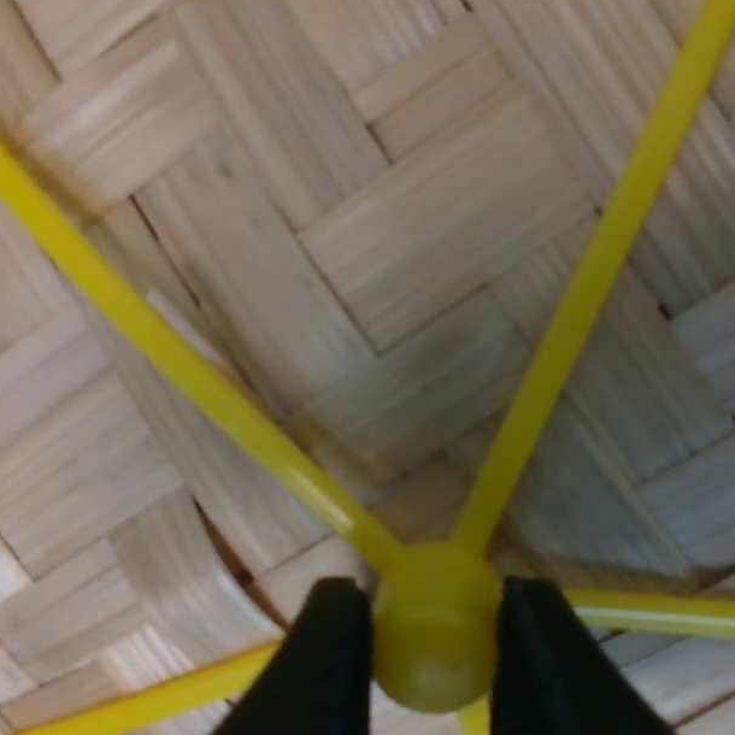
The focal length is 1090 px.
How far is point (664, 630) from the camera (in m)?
0.133
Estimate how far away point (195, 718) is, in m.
0.144
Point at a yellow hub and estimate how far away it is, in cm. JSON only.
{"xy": [440, 588], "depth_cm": 11.3}
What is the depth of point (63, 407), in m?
0.135
